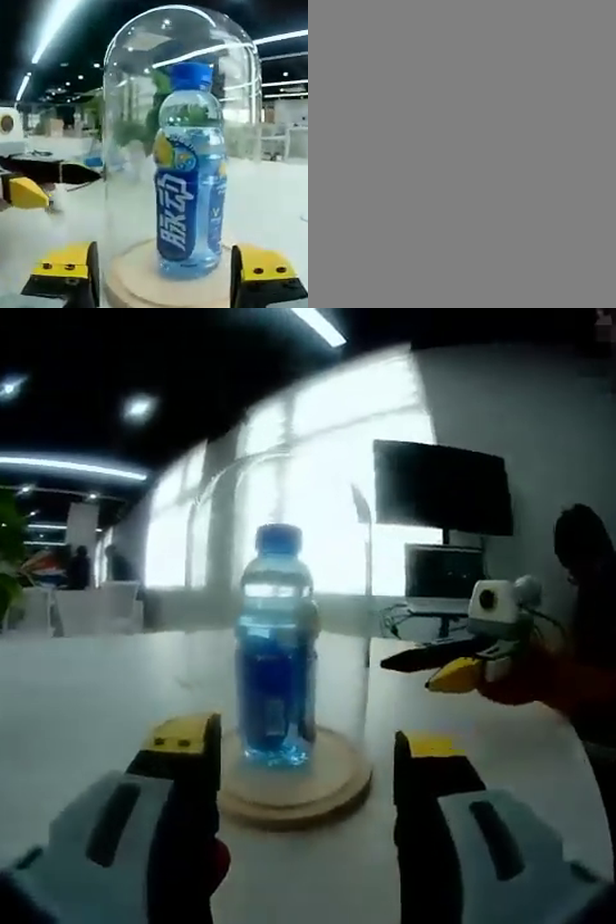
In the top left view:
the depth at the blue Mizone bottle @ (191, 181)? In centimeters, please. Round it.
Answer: about 19 cm
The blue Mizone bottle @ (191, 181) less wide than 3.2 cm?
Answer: no
